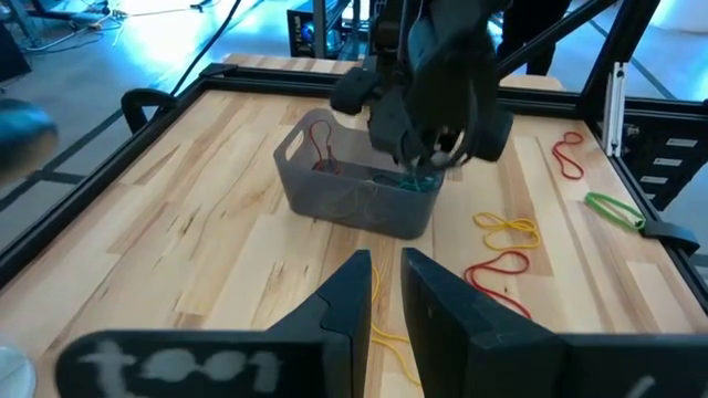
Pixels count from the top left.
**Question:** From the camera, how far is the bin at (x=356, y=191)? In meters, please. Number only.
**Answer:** 0.394

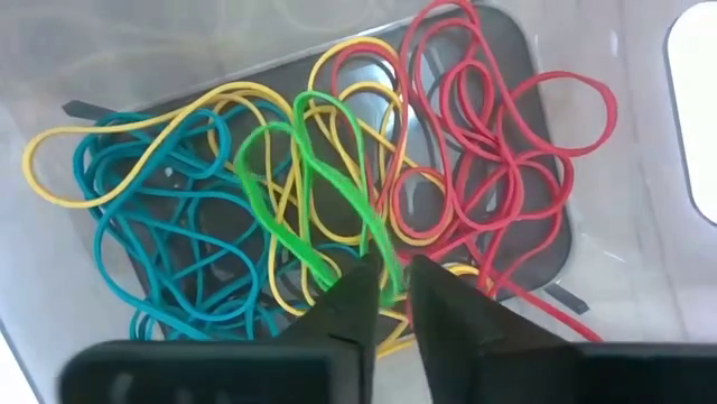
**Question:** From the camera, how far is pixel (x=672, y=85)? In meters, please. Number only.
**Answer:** 0.156

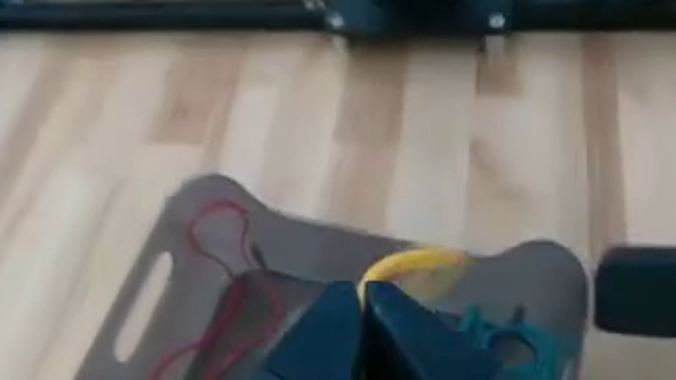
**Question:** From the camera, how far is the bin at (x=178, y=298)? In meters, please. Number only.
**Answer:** 0.342

